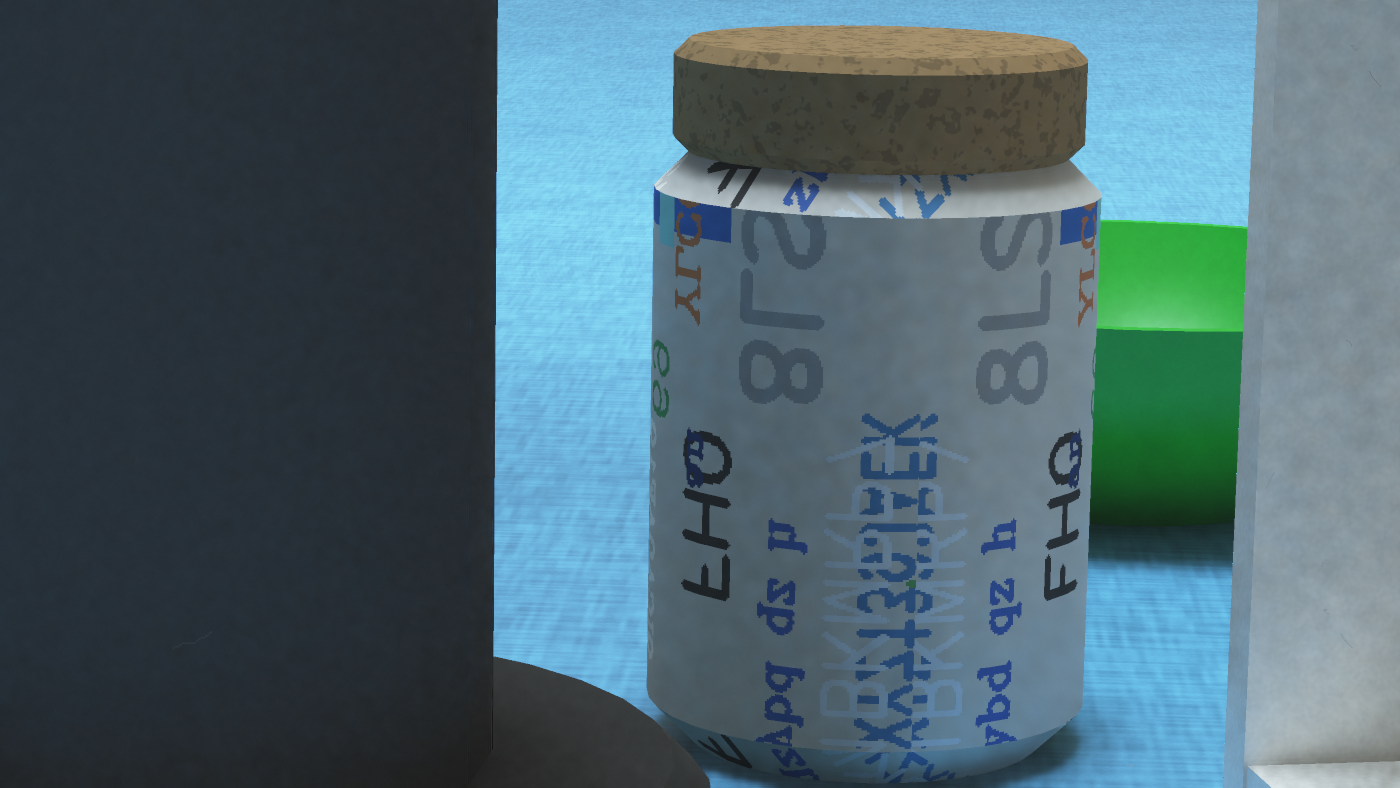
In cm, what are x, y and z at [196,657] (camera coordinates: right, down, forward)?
(-4.6, 2.4, 33.0)

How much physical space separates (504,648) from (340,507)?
0.704 ft

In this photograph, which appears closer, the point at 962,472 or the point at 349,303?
the point at 349,303

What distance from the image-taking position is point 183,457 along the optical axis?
1.073 feet

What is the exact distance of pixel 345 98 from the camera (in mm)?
327

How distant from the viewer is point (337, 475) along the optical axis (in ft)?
1.09

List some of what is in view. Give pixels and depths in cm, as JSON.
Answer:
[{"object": "jar", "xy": [872, 400], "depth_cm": 46.4}]

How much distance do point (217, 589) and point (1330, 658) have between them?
182 mm

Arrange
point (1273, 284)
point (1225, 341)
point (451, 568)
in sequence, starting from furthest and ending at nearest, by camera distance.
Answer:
point (1225, 341), point (1273, 284), point (451, 568)

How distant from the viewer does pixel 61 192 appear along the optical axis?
0.32 m

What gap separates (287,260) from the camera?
1.073 ft

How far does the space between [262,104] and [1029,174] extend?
17.0 cm

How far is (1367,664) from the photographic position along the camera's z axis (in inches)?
18.19

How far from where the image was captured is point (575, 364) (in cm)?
79.2

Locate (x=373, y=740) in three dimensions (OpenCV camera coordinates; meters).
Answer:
(-0.031, 0.033, 0.340)

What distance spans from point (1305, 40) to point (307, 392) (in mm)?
166

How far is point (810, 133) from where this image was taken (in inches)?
18.19

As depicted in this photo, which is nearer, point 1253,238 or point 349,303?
point 349,303
